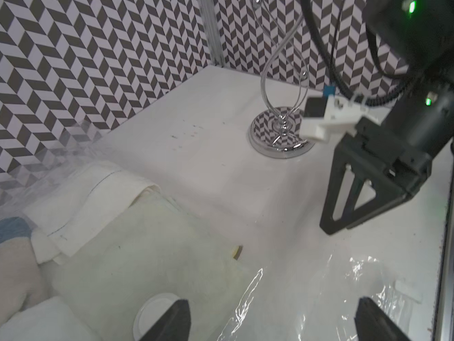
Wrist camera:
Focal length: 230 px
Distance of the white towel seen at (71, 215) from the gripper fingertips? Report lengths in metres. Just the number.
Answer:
0.390
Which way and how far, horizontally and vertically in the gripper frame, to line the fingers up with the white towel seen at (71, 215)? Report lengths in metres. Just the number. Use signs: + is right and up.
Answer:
[-0.290, -0.132]
